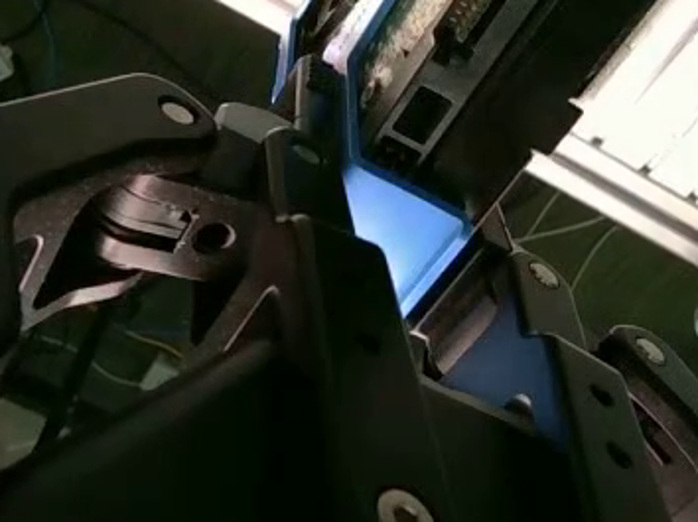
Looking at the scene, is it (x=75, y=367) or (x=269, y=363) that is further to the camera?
(x=75, y=367)

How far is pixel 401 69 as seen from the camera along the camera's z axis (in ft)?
0.443

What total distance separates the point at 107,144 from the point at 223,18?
1279mm

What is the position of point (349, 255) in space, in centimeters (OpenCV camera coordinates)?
(0.0, -0.1, 9.7)

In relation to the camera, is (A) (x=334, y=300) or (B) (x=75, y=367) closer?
(A) (x=334, y=300)

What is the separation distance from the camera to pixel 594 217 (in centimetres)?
151.4

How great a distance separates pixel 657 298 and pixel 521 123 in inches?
63.58

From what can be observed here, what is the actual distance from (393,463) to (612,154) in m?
0.470

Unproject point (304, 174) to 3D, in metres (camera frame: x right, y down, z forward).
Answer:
(-0.006, -0.013, 0.112)

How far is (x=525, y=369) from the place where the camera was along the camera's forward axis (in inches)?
4.31

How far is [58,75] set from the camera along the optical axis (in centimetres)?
135.3

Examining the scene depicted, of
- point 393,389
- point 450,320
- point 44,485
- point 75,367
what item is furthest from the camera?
point 75,367

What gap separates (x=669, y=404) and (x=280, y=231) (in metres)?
0.064

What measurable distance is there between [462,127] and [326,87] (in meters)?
0.032

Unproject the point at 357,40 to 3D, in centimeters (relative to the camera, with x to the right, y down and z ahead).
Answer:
(0.2, -4.6, 15.9)

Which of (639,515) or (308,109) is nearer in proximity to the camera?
(639,515)

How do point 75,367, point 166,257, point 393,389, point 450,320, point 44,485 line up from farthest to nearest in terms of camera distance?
1. point 75,367
2. point 450,320
3. point 166,257
4. point 393,389
5. point 44,485

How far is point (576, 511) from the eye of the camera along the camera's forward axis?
8.5 centimetres

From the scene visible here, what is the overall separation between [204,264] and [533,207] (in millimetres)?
1442

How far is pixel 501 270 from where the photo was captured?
0.131 m

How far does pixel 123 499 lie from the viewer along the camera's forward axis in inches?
2.54

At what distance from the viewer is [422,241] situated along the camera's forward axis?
13.7 centimetres

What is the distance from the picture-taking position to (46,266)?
96 mm
